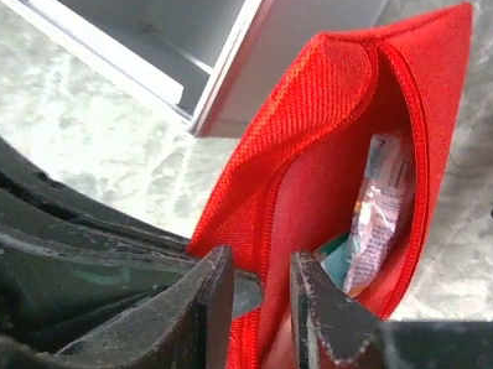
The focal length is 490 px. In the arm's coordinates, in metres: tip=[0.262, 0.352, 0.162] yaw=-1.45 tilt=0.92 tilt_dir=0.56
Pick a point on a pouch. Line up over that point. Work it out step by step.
Pouch: at (284, 197)
Where the gripper would land: (328, 235)
Error right in the image ≈ -0.006 m
Error up in the image ≈ 0.016 m
Image right, in the arm's axes = (cos(yaw), sin(yaw)) = (cos(-1.45), sin(-1.45)) = (0.121, -0.993)
Image up, in the arm's axes = (-sin(yaw), cos(yaw)) = (0.993, 0.121)
Move = error right · image right + error up · image up = -0.006 · (0.121, -0.993) + 0.016 · (0.993, 0.121) = (0.015, 0.008) m
New position = tip + move = (0.262, 0.352) + (0.015, 0.008) = (0.277, 0.360) m
Length of the move = √(0.015² + 0.008²) = 0.017 m
Lined up to begin with (within 0.02 m)? 0.017 < 0.02, so yes
